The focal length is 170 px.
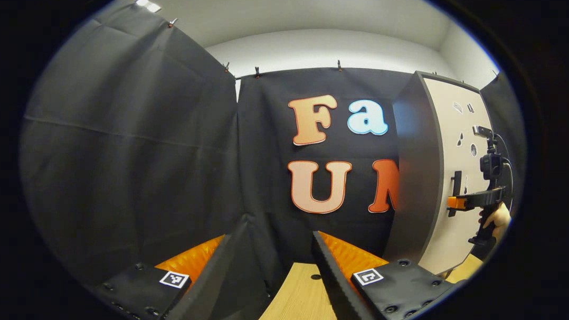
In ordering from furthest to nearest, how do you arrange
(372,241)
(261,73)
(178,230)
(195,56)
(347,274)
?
1. (261,73)
2. (372,241)
3. (195,56)
4. (178,230)
5. (347,274)

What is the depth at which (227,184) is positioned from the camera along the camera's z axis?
2.844ft

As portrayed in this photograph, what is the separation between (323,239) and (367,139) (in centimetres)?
87.3

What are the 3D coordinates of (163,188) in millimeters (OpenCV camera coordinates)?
(-399, 112, 450)

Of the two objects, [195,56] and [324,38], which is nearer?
[195,56]

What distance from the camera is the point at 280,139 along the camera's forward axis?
1.008 meters

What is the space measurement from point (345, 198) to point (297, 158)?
37.6 centimetres

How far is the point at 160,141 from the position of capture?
453 mm

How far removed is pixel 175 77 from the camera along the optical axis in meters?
0.505

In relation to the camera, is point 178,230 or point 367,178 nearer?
point 178,230

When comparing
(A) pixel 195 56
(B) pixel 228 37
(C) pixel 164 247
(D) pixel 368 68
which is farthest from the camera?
(B) pixel 228 37

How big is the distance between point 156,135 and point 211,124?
364 mm

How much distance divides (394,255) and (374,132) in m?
0.736

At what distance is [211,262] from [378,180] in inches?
35.74

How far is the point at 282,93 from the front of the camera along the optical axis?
1.060 metres

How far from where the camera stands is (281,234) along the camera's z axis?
957mm

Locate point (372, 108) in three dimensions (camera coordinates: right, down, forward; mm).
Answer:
(537, -347, 877)

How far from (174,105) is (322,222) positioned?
975mm

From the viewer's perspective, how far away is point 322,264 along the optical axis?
106 millimetres

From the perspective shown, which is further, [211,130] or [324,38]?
[324,38]

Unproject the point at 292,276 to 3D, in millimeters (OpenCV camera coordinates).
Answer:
(60, 679, 673)

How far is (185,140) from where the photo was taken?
582mm

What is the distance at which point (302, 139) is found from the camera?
0.963m
